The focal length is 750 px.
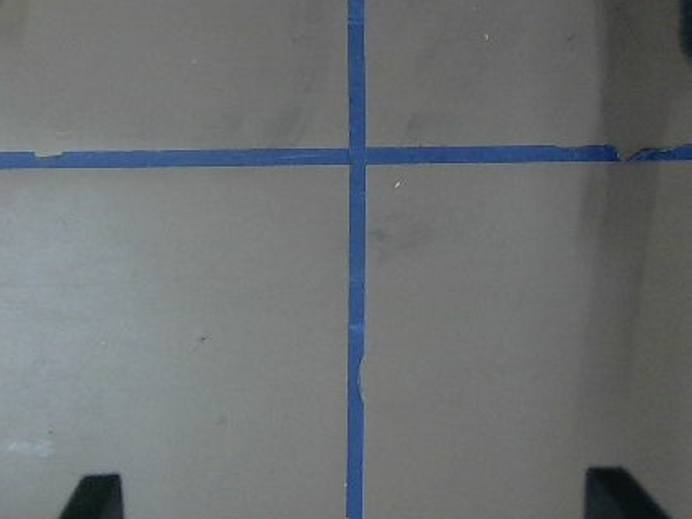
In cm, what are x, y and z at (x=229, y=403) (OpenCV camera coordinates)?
(-7.1, 8.8, 46.4)

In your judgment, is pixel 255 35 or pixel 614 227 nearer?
pixel 255 35

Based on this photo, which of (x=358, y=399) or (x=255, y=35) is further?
(x=358, y=399)

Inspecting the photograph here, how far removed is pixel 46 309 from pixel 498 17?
0.318 metres

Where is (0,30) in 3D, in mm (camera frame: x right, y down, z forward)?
(-199, -132, 417)

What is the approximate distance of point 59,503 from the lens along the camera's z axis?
0.467m

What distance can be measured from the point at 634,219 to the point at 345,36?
0.668ft

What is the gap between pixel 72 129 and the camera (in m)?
0.429

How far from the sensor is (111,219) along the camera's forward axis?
439 millimetres

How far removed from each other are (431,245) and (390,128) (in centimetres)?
7.4

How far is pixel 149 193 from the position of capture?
17.25 inches

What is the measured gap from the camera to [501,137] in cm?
44.7

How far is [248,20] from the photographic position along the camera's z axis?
16.73 inches

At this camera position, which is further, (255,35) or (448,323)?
(448,323)

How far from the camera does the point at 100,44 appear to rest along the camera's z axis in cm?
42.2

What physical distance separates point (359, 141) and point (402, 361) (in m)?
0.136

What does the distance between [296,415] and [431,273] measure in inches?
4.72

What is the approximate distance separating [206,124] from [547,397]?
0.264 metres

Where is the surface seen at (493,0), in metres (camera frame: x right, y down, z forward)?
(0.085, -0.150, 0.433)

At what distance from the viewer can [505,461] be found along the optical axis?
18.96 inches

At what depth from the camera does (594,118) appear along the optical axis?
1.472 ft
